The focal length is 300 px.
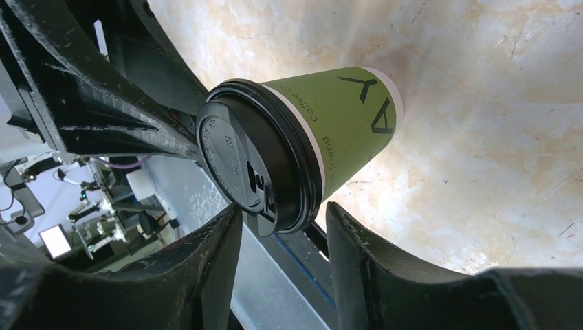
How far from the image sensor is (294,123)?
138 millimetres

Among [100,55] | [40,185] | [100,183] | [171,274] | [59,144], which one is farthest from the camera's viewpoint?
[40,185]

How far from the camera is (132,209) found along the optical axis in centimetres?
319.6

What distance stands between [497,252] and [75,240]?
4.25 m

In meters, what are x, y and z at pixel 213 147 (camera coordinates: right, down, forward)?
(-0.044, -0.011, 0.168)

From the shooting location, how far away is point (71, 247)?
11.133 feet

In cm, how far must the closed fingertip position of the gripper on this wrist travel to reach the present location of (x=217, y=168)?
5.1

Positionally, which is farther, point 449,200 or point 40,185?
point 40,185

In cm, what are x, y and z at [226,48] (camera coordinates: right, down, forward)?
(-7.5, -13.6, 34.1)

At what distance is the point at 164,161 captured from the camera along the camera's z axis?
0.74 metres

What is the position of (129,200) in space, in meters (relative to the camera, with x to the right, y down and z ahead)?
(-1.901, 0.390, 3.461)

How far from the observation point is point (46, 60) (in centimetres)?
13.8

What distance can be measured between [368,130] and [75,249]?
4.24m

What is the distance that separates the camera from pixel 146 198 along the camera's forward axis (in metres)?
0.96

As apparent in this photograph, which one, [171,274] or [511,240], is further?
[511,240]

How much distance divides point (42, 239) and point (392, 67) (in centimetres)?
429.2

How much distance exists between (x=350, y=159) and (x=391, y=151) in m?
0.08

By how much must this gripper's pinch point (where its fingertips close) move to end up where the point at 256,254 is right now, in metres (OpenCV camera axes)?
(-0.058, 0.131, 0.365)

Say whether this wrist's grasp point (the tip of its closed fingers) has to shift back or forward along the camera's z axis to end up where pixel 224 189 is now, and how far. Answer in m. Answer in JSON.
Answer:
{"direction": "forward", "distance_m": 0.031}

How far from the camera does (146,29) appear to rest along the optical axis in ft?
0.59

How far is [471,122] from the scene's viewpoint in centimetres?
17.6

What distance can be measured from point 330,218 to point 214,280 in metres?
0.06

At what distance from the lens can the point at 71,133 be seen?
170 mm

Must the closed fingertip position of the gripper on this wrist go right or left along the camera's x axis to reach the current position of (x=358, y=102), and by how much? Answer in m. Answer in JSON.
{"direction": "right", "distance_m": 0.042}

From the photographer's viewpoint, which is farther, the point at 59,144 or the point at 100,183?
the point at 100,183

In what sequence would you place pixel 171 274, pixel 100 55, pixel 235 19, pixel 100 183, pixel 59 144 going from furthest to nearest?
1. pixel 100 183
2. pixel 235 19
3. pixel 59 144
4. pixel 100 55
5. pixel 171 274

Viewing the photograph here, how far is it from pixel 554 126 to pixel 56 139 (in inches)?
10.47
